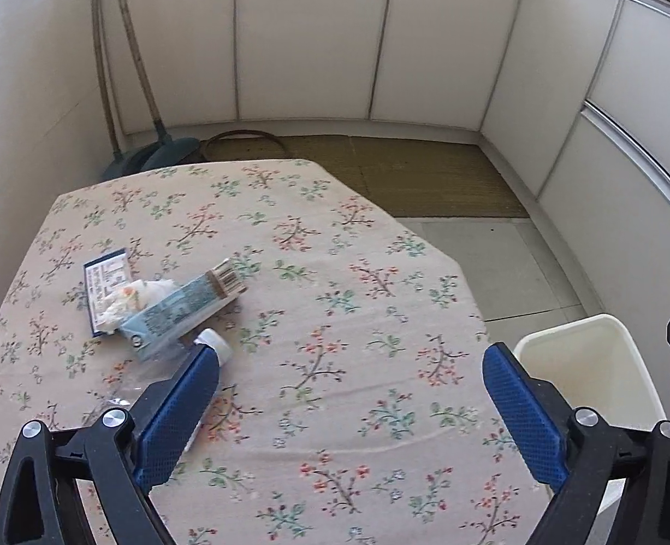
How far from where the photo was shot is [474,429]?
26.6 cm

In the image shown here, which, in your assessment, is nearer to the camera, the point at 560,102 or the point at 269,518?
the point at 269,518

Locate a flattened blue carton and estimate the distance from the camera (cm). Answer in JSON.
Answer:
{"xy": [184, 309], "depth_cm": 27.0}

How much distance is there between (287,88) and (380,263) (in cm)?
73.7

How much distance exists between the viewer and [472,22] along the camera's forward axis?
723 millimetres

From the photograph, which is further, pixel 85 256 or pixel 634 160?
pixel 634 160

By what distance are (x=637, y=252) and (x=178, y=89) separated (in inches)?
48.45

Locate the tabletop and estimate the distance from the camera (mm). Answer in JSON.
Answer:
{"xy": [298, 391], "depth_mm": 284}

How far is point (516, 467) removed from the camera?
240 mm

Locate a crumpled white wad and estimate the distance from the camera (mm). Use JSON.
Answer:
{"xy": [135, 301], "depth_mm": 274}

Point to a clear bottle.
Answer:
(214,344)

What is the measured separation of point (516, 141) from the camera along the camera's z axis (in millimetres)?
850

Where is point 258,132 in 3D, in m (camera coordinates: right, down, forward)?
(-0.248, -0.441, 0.990)

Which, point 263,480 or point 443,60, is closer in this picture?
point 263,480

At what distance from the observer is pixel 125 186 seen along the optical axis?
0.42 metres

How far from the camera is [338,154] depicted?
992 mm

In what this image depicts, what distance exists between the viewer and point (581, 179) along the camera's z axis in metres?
0.62

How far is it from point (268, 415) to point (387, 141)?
3.292 feet

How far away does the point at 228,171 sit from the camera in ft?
1.47

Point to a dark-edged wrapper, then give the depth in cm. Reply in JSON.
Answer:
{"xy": [105, 282], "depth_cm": 30.4}

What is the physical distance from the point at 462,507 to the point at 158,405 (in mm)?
267

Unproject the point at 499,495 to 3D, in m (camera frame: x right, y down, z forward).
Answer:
(0.142, 0.200, 0.224)
